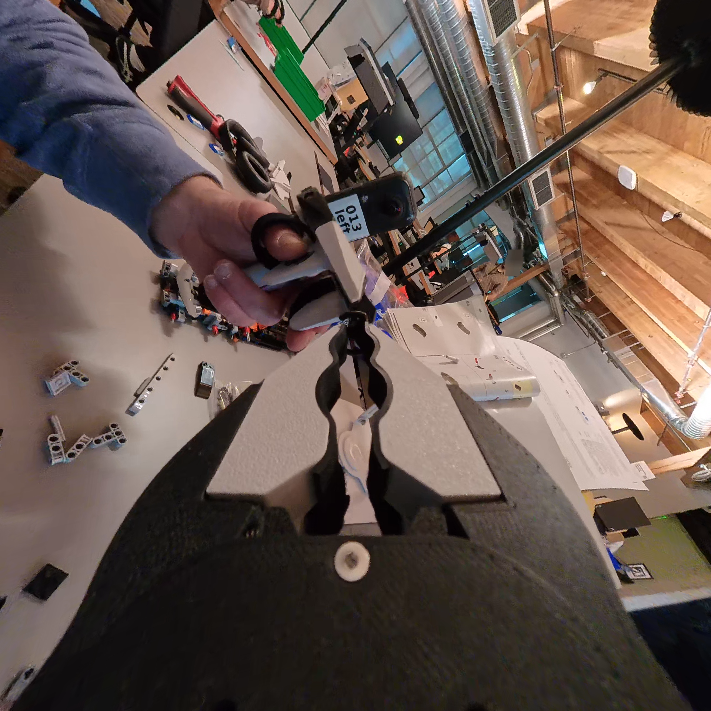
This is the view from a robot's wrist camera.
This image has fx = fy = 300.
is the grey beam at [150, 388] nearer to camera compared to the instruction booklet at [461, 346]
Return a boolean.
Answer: true
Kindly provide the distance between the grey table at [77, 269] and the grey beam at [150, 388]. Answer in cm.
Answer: 15.1
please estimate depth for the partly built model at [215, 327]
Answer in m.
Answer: 0.417
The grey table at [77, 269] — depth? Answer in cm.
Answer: 32.2
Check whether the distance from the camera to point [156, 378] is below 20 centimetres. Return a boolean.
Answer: false
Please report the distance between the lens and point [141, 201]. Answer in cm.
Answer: 25.3
